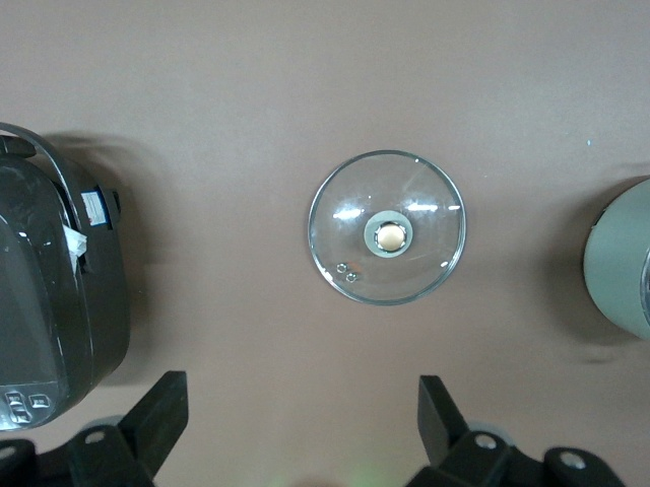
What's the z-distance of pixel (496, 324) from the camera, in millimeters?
633 millimeters
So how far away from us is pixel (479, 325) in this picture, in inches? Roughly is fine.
25 inches
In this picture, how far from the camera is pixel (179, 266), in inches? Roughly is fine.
25 inches
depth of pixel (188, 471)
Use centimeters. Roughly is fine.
71 centimeters
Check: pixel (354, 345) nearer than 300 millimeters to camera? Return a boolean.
false
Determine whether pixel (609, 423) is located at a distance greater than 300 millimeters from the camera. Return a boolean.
true
